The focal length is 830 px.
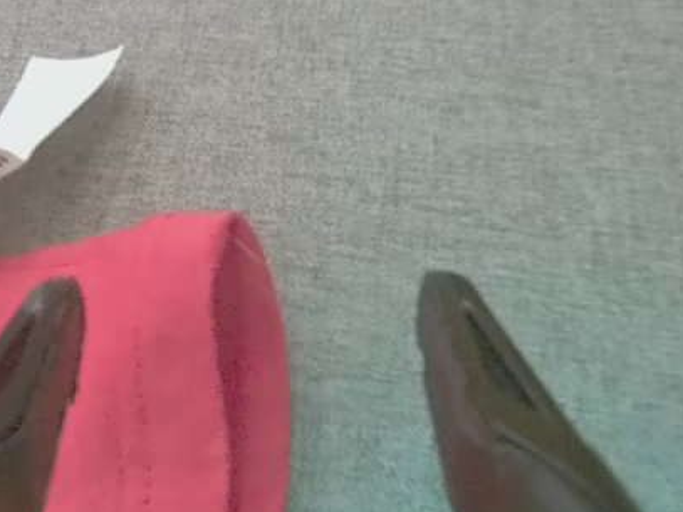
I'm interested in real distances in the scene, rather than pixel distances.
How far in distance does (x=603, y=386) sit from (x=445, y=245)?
3.3 cm

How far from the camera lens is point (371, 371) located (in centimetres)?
13.4

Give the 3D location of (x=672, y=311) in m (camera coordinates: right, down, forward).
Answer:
(0.052, 0.009, 0.139)

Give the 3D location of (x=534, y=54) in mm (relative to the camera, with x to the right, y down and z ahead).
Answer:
(36, -38, 161)

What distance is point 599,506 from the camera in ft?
0.250

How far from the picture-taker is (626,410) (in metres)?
0.132

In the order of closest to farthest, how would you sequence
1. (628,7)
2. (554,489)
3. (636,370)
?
(554,489) < (636,370) < (628,7)

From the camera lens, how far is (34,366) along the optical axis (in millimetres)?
88

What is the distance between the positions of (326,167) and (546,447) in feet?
0.259

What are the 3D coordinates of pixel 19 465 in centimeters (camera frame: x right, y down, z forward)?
(-3.2, 2.1, 8.0)

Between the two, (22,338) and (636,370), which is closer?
(22,338)

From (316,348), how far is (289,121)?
1.77 inches

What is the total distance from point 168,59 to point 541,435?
0.110 m

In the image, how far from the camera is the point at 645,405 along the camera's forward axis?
0.434 ft

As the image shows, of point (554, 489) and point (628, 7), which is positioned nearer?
point (554, 489)

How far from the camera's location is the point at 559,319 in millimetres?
138

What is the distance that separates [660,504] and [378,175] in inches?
2.67

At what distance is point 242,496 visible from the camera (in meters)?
0.122

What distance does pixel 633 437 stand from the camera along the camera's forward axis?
130 millimetres

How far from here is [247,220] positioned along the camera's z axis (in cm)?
14.5

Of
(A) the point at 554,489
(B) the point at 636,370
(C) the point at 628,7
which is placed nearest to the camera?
(A) the point at 554,489
